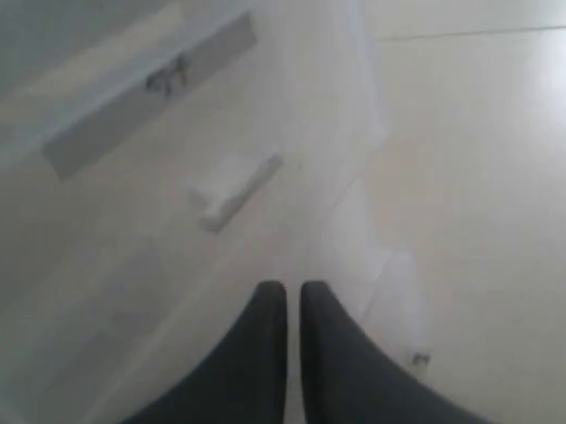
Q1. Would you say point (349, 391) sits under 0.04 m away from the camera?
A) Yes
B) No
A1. B) No

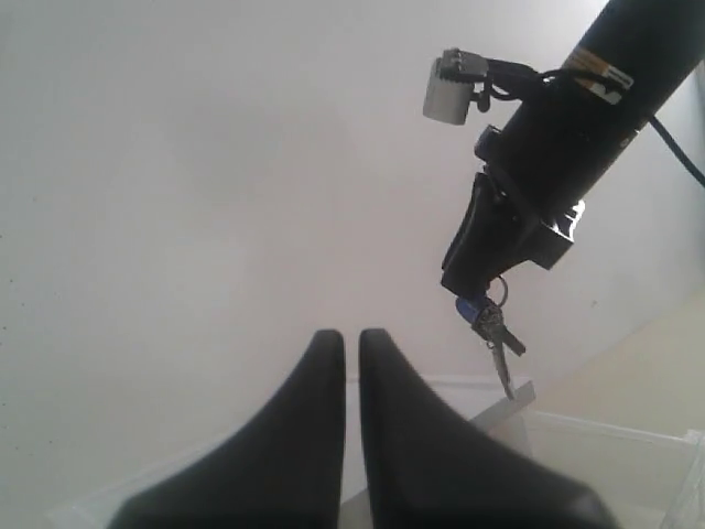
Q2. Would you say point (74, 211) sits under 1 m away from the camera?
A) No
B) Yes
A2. B) Yes

